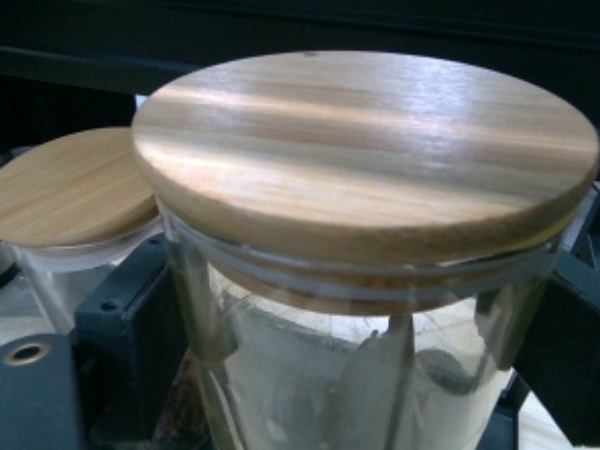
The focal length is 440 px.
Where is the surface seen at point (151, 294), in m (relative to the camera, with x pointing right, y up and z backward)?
(-0.025, -0.012, -0.074)

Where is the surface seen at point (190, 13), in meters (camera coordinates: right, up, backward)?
(-0.049, 0.095, -0.197)

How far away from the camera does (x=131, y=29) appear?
0.700 ft

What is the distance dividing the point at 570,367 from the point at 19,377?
8.6 centimetres

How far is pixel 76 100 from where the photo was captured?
3.901ft

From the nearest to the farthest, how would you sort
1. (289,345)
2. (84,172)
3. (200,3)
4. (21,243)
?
(289,345)
(21,243)
(84,172)
(200,3)

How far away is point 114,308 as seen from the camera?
0.071 metres

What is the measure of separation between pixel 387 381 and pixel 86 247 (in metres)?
0.114

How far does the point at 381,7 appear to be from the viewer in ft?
0.550

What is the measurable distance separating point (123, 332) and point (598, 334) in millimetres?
74

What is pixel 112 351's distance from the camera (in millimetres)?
69

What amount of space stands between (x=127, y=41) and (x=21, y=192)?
10.5 cm

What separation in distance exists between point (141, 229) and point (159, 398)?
0.256ft

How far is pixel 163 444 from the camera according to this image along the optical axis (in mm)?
222

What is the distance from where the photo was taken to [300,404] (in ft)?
0.205

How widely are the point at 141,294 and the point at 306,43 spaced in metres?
0.147

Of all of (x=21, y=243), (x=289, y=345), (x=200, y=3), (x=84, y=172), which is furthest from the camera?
(x=200, y=3)

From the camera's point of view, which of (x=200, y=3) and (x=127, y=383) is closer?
(x=127, y=383)

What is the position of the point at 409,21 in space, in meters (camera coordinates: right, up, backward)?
(0.042, 0.077, -0.167)

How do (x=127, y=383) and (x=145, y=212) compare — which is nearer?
(x=127, y=383)

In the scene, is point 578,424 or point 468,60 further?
point 468,60

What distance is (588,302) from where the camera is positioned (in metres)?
0.070

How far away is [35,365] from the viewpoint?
0.202ft
